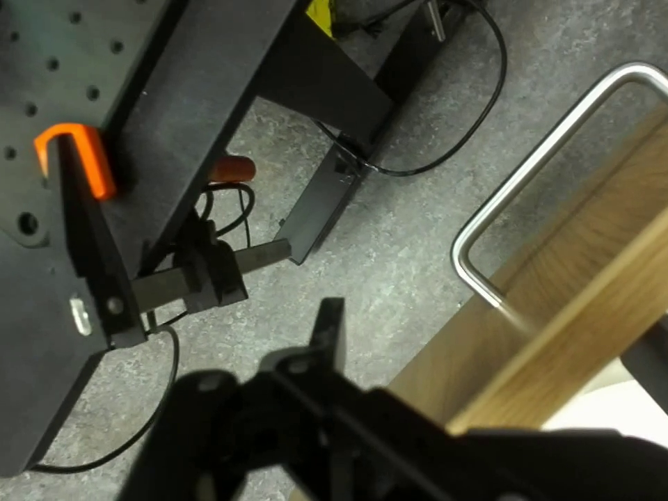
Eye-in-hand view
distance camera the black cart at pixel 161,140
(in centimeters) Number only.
25.8

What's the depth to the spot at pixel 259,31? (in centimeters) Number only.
23.8

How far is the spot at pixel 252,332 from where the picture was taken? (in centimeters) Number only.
110.0

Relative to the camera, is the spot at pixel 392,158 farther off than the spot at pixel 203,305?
Yes.

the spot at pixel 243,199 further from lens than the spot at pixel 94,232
Yes.

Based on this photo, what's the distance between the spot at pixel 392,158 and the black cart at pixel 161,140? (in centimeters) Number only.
75.6

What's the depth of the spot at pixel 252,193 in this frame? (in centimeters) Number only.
103.4

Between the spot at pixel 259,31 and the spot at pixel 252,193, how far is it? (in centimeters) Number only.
80.6

